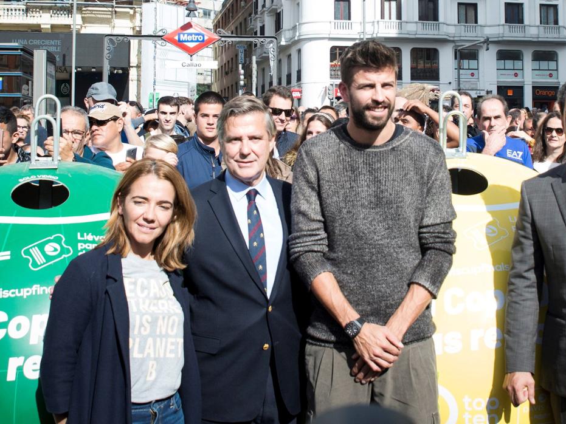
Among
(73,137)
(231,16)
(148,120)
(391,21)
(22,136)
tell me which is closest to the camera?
(73,137)

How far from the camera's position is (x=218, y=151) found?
572 centimetres

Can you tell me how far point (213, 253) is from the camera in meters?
3.34

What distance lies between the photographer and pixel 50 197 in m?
4.17

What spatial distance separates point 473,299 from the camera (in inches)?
137

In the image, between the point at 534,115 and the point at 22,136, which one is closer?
the point at 22,136

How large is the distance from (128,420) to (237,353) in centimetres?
57

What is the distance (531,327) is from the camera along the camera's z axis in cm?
334

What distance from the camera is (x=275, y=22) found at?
5403 centimetres

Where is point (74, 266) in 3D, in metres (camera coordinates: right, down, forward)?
(-0.86, 0.23, 3.03)

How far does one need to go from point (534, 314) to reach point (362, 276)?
2.87ft

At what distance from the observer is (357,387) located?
10.5ft

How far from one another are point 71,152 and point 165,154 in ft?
2.56

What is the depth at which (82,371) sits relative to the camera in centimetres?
298

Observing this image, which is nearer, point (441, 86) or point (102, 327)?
point (102, 327)

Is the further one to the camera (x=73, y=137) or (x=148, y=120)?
(x=148, y=120)

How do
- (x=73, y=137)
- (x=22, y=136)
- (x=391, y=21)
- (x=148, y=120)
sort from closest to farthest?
(x=73, y=137), (x=22, y=136), (x=148, y=120), (x=391, y=21)

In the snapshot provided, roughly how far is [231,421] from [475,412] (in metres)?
1.17

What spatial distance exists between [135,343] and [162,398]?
0.89 feet

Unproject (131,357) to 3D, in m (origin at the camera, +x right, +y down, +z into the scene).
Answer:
(-0.63, 0.61, 3.05)

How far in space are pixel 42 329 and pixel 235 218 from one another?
988mm

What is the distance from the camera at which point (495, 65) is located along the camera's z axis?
4653 centimetres

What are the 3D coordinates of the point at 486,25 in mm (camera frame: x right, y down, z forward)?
(13341, -12211, 46857)
